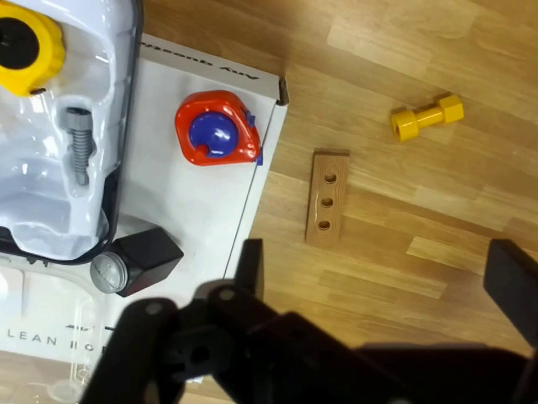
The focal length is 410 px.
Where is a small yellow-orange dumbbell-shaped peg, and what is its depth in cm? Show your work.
Location: (448, 113)
Edge pixels: (393, 129), (462, 106)
Span in the image = √((462 − 393)² + (129 − 106)²) = 73 px
True span ≈ 7.2 cm
Distance = focal length × true span ÷ span in the image = 410 × 7.2 ÷ 73 = 40.4 cm
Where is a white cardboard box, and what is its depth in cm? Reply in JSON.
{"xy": [29, 313], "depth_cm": 40.6}
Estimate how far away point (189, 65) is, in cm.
33.2
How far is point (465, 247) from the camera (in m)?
0.536
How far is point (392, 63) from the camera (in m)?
0.422
